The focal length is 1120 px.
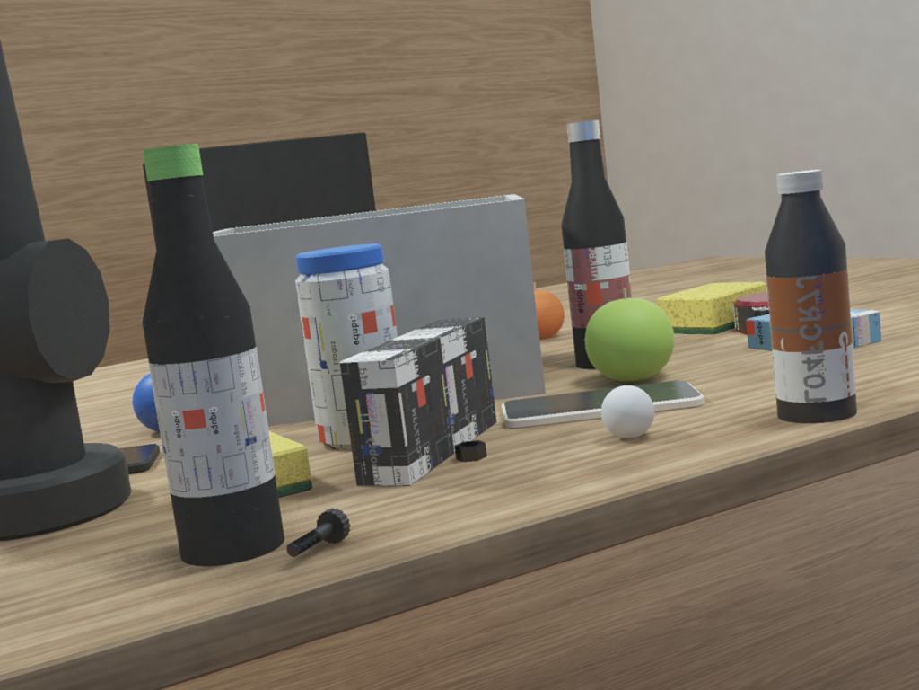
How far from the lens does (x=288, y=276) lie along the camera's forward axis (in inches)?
38.13

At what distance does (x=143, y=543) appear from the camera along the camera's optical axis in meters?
0.69

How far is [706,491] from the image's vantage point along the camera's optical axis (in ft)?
2.28

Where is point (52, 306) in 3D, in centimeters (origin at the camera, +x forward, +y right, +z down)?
(73.1, -26.5, -2.5)

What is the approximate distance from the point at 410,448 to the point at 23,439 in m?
0.26

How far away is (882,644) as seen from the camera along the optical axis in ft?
6.26

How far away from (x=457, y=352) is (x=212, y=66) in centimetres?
389.7

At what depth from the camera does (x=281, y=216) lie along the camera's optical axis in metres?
2.89

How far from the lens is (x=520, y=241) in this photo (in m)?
0.96

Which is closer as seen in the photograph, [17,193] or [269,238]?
[17,193]

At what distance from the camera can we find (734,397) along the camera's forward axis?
0.88 m

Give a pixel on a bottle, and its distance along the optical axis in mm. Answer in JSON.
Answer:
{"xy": [205, 377], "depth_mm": 610}

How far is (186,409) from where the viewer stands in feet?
2.01

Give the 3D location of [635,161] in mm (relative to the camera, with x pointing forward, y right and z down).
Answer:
(5595, 877, -913)

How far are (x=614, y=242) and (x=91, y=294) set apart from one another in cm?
48.7

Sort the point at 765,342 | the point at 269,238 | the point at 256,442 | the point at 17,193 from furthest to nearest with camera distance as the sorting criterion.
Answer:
the point at 765,342
the point at 269,238
the point at 17,193
the point at 256,442

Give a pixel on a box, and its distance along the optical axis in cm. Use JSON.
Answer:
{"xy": [417, 400], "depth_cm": 75.7}

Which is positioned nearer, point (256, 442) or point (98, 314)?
point (256, 442)

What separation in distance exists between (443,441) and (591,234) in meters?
0.33
